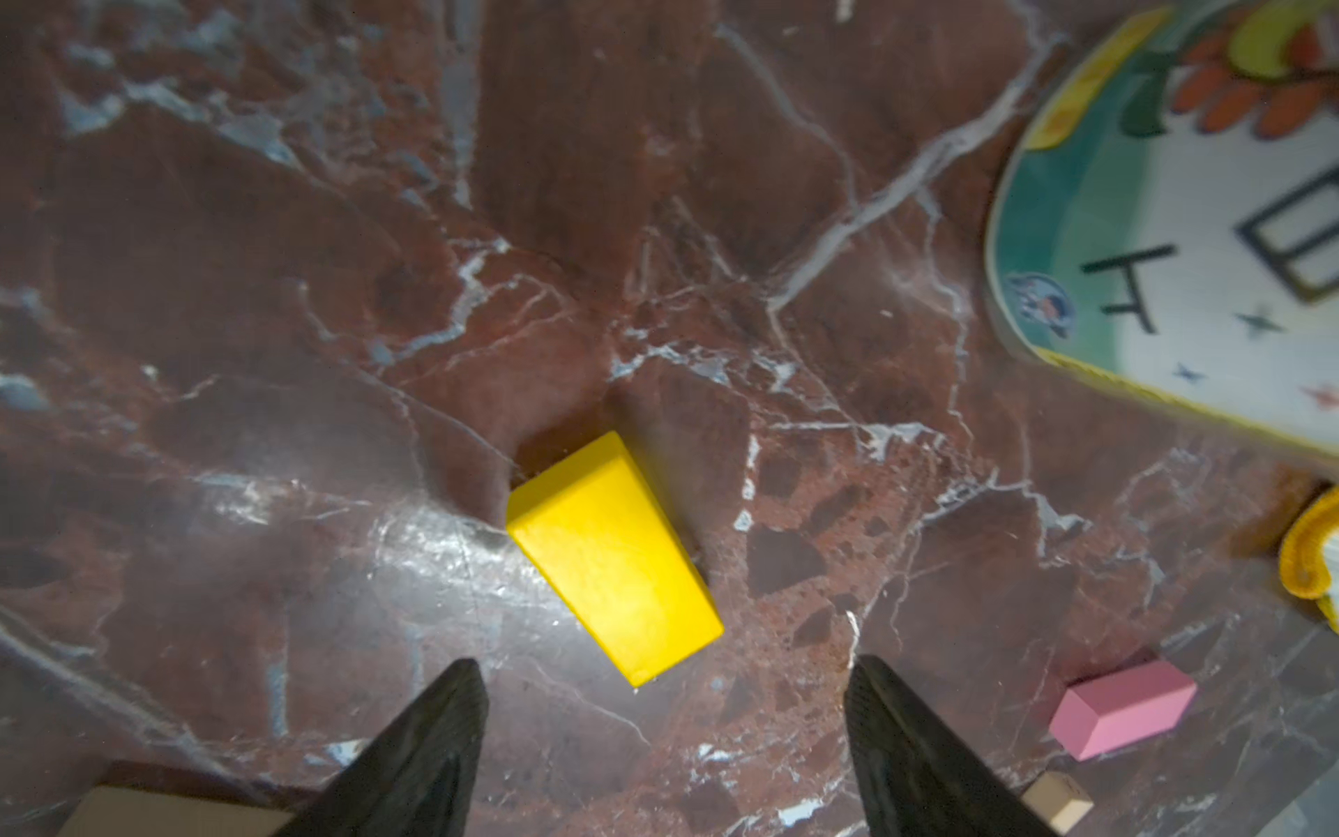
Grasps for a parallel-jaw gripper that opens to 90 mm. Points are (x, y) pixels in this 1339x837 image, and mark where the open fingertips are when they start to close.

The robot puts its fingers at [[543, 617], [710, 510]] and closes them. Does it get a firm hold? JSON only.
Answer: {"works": true}

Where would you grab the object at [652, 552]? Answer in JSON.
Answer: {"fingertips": [[533, 610], [709, 502]]}

